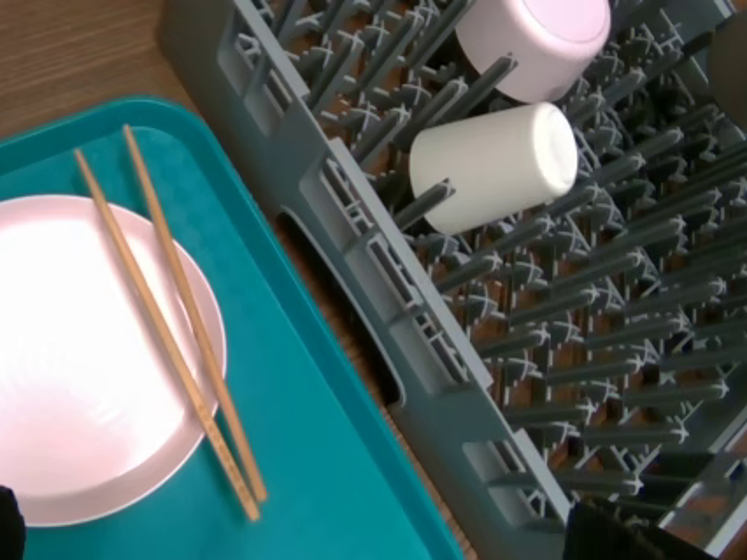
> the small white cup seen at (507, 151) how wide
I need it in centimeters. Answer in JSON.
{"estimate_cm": 6.2}
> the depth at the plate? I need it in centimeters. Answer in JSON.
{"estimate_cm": 32.0}
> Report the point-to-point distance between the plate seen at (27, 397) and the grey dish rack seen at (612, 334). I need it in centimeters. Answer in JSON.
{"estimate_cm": 41.0}
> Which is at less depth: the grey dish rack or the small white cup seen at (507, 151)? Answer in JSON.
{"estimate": "small white cup"}
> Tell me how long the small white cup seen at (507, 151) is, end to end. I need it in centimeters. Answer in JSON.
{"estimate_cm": 10.0}
